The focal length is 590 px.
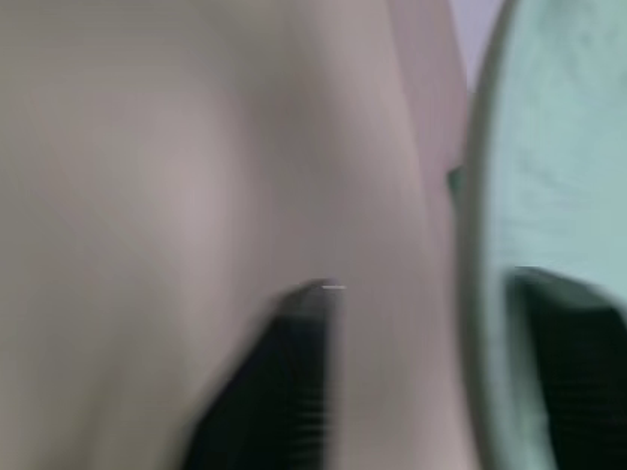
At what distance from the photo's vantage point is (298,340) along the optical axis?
0.249ft

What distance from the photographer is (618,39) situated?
0.381 feet

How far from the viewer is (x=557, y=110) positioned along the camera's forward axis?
0.352 ft

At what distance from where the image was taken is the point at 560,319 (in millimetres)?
73

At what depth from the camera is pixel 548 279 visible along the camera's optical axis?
0.081 m

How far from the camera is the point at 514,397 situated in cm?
7.5

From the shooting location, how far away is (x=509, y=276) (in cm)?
8.3

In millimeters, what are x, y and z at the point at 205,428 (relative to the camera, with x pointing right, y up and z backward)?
(-12, -22, -68)

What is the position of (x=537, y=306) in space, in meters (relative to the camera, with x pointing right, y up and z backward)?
(0.030, -0.010, -0.077)

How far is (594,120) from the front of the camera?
0.370 ft

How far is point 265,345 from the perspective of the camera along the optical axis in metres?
0.078

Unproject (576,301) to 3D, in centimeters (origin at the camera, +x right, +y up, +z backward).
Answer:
(3.5, -0.9, -7.5)
